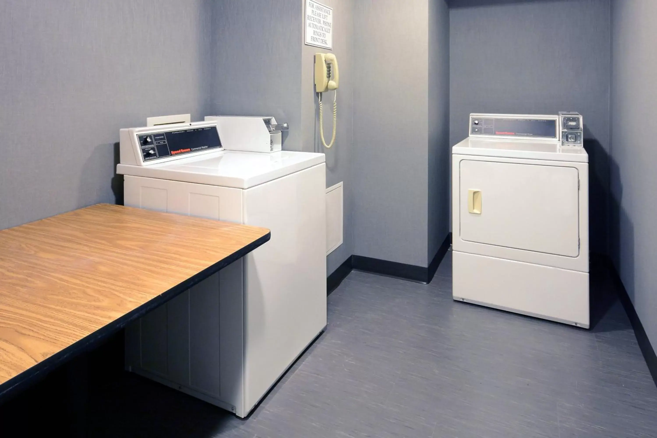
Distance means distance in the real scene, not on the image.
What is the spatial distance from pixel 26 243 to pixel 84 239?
169mm

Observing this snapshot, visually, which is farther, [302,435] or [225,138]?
[225,138]

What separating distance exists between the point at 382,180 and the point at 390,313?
3.10ft

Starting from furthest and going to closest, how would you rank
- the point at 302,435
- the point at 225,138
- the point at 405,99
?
the point at 405,99
the point at 225,138
the point at 302,435

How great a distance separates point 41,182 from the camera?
1735 mm

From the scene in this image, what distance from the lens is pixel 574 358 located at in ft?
7.24

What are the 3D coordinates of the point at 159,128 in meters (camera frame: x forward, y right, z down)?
(2.01, -0.75, -0.40)

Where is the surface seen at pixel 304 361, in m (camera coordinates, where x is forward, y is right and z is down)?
(2.20, -0.12, 0.69)

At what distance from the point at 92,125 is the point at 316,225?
1.09m

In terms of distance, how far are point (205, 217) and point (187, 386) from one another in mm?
732

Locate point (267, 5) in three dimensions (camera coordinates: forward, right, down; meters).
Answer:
(2.39, -0.32, -1.12)

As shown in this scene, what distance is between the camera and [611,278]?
3.11m

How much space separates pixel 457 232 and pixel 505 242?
28 centimetres

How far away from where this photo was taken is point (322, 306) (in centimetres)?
243

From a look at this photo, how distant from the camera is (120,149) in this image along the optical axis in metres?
1.97

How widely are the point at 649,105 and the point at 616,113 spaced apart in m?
0.86

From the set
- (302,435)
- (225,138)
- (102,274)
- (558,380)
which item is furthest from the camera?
(225,138)

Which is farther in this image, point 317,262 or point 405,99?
point 405,99

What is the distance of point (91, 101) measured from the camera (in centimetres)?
188

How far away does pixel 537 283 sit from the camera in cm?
255

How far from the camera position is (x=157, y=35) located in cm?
215

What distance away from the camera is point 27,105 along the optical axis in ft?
5.43

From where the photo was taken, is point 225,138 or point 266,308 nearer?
point 266,308
